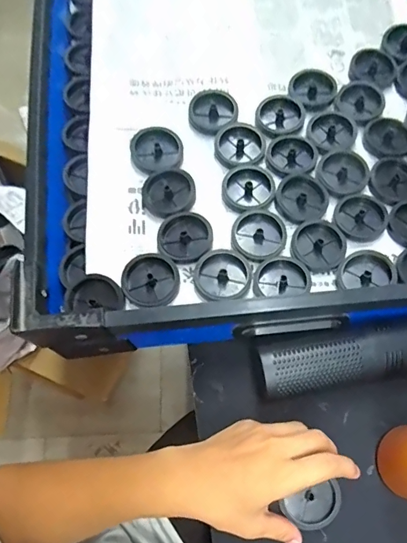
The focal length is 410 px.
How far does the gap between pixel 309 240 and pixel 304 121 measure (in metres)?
0.149

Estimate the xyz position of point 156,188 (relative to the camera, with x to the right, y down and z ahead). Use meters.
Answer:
(-0.045, -0.077, 0.454)

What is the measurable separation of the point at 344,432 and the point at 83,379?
0.625 metres

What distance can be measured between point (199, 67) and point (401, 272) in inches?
13.11

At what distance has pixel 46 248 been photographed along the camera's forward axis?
1.320 ft

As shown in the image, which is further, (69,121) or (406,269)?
(69,121)

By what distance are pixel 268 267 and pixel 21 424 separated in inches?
36.88

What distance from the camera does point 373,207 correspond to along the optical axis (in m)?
0.423

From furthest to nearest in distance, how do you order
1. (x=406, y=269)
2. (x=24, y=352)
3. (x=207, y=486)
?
(x=24, y=352)
(x=406, y=269)
(x=207, y=486)

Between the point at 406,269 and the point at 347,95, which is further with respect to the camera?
the point at 347,95

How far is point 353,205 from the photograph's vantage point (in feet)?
1.397

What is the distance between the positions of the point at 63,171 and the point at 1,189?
435mm

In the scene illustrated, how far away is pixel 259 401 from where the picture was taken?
0.369 meters

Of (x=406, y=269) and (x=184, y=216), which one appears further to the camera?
(x=184, y=216)

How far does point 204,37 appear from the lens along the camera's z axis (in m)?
0.552

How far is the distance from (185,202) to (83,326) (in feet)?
0.569

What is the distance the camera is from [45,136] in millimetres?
466

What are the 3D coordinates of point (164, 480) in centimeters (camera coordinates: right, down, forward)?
(-3.0, 16.6, 29.9)

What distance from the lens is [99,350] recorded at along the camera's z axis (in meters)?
0.388

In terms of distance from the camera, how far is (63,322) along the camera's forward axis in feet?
1.087

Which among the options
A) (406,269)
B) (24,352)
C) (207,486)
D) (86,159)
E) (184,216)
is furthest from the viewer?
(24,352)

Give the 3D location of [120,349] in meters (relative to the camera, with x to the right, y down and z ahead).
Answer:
(-0.079, 0.081, 0.400)

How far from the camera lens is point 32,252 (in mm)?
368
